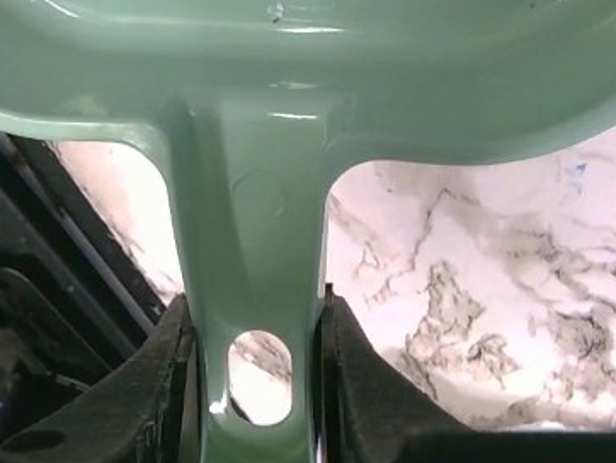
Determine whether pixel x=242, y=232 is positioned farther from the camera than pixel x=569, y=264. Answer yes or no. Answer: No
Compute the depth of pixel x=116, y=324 in camera coordinates. Answer: 293 millimeters
distance camera pixel x=169, y=392 Answer: 92 millimeters
Please tell me the depth of pixel x=467, y=140 as seen from the camera. Answer: 101 millimeters
distance from camera to pixel x=513, y=300? Answer: 216 millimeters
